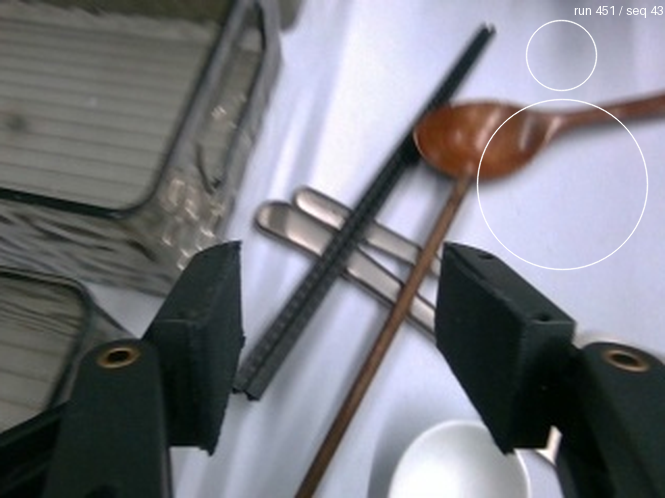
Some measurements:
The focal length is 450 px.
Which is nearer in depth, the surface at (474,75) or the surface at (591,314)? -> The surface at (591,314)
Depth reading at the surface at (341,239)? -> Around 19.1 cm
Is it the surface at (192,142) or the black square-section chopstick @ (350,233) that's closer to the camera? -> The surface at (192,142)
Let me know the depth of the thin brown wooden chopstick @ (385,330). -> Around 18.0 cm
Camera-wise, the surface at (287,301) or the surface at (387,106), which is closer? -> The surface at (287,301)
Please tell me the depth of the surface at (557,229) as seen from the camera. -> Around 21.0 cm
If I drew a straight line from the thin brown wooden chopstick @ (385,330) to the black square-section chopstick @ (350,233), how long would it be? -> Around 4.3 cm
